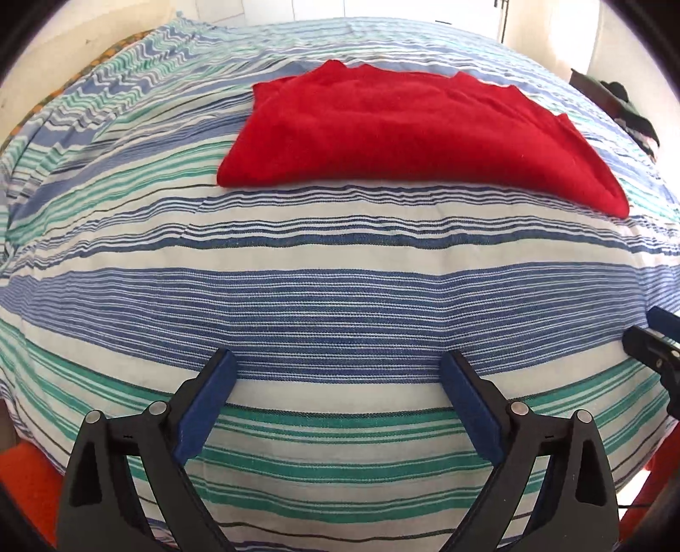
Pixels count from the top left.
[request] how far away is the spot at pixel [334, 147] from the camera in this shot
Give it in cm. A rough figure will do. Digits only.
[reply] 15
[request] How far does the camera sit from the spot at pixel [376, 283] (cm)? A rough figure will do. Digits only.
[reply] 12
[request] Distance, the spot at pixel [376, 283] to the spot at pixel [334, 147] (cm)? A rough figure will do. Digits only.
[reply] 10
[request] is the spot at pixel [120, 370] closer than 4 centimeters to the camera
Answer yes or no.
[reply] No.
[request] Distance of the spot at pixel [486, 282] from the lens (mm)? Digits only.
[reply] 113
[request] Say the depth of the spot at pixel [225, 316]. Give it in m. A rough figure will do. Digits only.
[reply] 0.11
